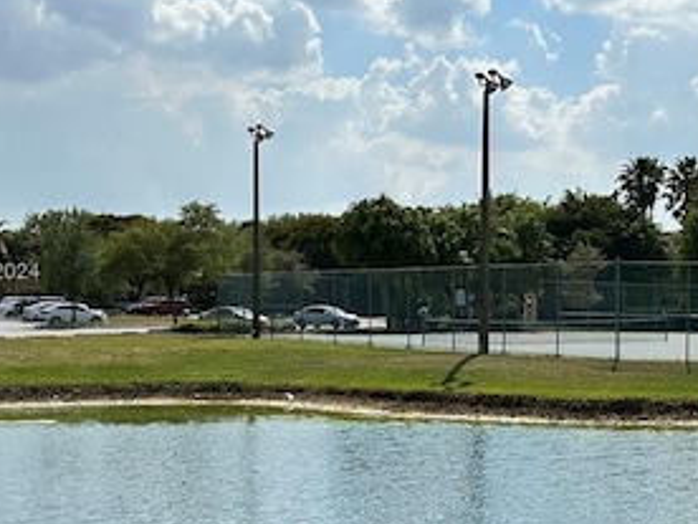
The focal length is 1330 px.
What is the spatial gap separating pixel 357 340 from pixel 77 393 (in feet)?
50.6

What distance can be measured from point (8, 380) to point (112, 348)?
745 cm

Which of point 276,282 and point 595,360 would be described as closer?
point 595,360

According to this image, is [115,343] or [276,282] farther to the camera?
[276,282]

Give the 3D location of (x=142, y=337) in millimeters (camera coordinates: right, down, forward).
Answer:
(-8049, 3017, 54057)

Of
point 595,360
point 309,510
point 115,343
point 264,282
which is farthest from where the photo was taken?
point 264,282

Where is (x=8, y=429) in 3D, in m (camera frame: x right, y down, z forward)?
(-7.88, 3.92, 32.40)

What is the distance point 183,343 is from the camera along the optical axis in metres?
49.4

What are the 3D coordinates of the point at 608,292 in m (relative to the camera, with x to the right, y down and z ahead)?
(11.59, 1.37, 58.59)

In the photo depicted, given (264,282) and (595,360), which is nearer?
(595,360)

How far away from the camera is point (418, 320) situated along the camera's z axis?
55116 mm

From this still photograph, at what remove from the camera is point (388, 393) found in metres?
36.6

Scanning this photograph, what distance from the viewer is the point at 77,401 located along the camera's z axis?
38077 mm

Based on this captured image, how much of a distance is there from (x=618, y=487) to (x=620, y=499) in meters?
1.33

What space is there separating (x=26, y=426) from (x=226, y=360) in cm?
1088

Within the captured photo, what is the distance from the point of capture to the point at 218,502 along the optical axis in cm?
2084

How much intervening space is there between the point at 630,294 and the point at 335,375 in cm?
2056

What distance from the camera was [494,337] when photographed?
49691mm

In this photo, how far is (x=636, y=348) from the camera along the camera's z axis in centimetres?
4632

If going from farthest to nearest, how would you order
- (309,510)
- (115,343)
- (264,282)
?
(264,282), (115,343), (309,510)

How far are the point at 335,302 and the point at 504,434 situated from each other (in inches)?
1201

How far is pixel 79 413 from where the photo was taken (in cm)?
3567

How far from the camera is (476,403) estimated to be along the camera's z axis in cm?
3489
